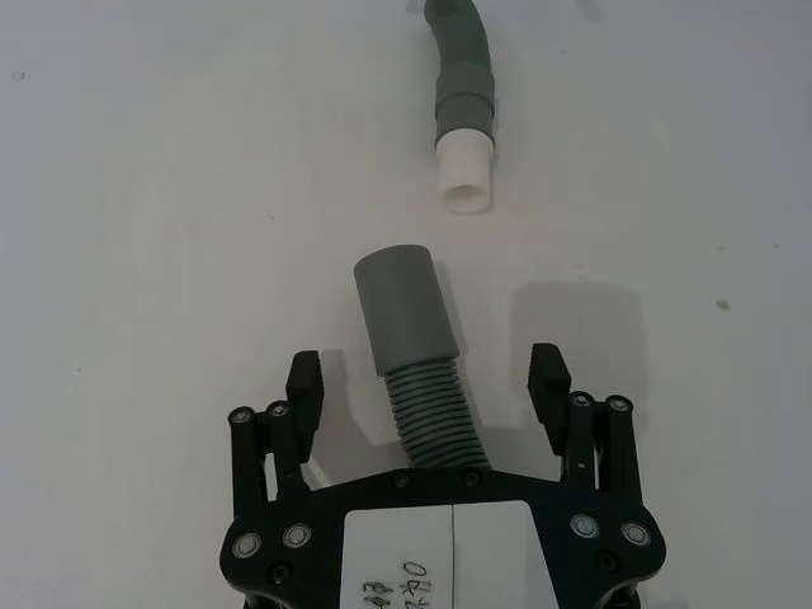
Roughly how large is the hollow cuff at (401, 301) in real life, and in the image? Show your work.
Real size ≈ 4.0 cm
Opposite edges: (387, 247), (417, 362)
Size in the image = sqrt((417 - 387)^2 + (362 - 247)^2) = 119 px
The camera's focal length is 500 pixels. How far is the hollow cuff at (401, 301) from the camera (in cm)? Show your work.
Distance = focal length * real size / size in the image = 500 * 4.0 / 119 = 16.8 cm
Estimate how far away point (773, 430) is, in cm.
16.1
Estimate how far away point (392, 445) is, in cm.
16.2
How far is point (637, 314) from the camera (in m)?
0.180
